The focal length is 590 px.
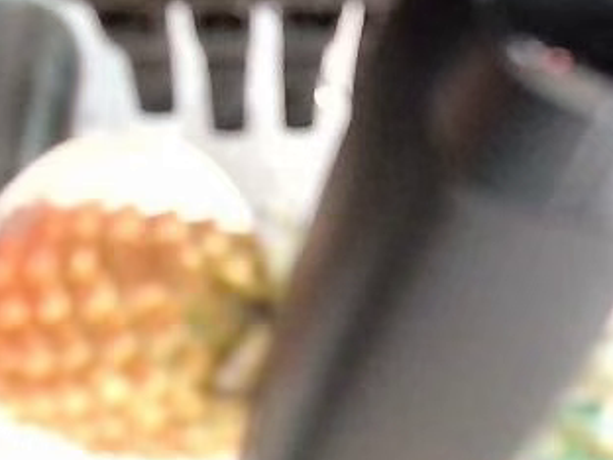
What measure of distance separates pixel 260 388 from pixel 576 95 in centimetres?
6.8

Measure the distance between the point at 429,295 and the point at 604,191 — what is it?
0.02m

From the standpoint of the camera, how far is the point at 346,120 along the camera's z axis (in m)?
0.07

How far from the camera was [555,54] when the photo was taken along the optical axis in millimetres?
62

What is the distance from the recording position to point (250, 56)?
128 millimetres

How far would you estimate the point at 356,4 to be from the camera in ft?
0.25

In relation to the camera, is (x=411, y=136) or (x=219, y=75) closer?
(x=411, y=136)

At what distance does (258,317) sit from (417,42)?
14.9cm

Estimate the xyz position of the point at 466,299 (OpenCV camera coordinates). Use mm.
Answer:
(17, 7, 66)

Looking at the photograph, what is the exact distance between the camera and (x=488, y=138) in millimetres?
54

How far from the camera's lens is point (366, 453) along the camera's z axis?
8.8 cm

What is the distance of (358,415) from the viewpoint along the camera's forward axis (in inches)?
3.23

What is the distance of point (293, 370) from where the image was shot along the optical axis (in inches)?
3.43

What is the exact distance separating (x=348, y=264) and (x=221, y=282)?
13.3cm

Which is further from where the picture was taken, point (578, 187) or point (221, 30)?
point (221, 30)

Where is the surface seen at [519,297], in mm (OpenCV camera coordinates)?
(22, 7, 65)

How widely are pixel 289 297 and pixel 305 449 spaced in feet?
0.08

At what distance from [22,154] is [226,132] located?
155mm

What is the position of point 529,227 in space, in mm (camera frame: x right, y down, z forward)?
(21, 0, 58)

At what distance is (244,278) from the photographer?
202 millimetres

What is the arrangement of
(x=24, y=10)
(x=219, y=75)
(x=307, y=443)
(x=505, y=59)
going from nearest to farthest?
(x=505, y=59) → (x=307, y=443) → (x=219, y=75) → (x=24, y=10)

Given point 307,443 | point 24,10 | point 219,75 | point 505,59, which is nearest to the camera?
point 505,59
